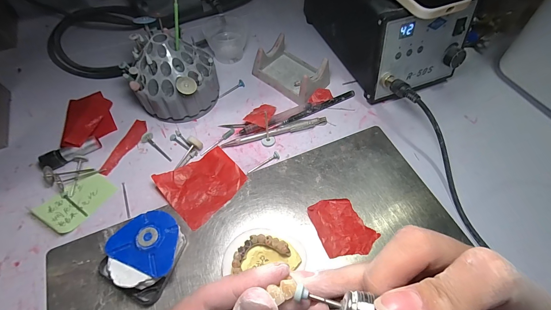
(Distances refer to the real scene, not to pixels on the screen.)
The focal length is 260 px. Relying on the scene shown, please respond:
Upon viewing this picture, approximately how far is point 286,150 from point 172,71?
163 mm

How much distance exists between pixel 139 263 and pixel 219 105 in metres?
0.216

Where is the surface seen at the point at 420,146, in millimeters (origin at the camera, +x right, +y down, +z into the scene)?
(188, -10, 335)

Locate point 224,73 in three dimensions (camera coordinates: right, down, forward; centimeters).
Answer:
(-7.6, -12.2, 40.0)

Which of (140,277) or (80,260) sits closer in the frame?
(140,277)

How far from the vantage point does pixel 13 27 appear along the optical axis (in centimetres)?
43.0

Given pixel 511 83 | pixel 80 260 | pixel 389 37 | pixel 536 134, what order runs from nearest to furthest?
pixel 80 260
pixel 389 37
pixel 536 134
pixel 511 83

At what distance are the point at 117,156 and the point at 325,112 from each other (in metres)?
0.270

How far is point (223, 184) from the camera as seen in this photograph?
0.304 meters

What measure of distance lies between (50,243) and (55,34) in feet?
1.119

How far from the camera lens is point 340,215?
0.932ft

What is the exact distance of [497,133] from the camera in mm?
346

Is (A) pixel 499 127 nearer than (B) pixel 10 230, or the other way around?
(B) pixel 10 230

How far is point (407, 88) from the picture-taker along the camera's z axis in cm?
31.1

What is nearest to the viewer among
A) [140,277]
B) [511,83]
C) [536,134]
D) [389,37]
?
[140,277]

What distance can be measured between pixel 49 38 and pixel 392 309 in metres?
0.577

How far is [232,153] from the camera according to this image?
0.327m

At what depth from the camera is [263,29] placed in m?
0.455

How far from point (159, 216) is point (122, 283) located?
62mm

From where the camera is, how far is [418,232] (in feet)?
0.398

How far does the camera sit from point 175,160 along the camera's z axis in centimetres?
32.3

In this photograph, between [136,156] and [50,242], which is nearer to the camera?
[50,242]

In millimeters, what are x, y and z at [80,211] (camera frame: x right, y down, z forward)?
(-208, 61, 287)
